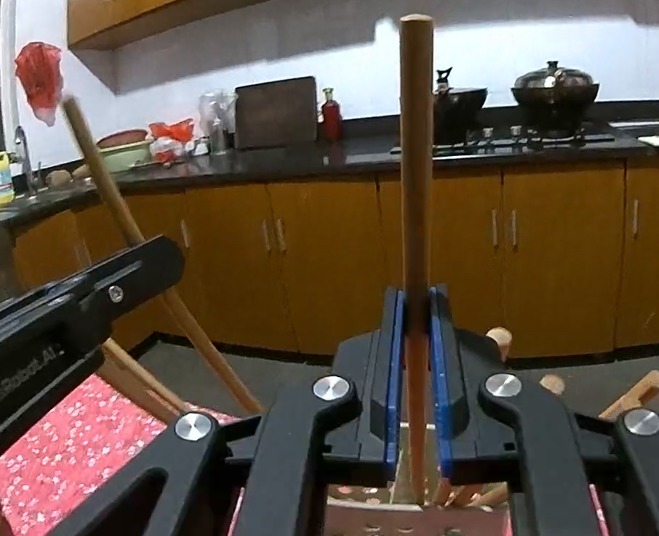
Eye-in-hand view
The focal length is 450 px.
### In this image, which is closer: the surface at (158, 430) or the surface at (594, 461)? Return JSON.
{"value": "surface at (594, 461)"}

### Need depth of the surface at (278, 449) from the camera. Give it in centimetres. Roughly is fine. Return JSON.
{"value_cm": 7}

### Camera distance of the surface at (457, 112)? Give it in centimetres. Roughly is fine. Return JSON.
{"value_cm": 137}

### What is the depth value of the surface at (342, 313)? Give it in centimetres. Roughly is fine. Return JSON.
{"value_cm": 159}

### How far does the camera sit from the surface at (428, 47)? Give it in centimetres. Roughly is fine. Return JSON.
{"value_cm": 8}

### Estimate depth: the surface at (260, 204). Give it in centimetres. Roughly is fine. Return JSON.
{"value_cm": 153}

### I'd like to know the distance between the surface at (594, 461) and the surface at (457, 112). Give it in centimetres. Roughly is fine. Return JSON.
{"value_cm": 146}

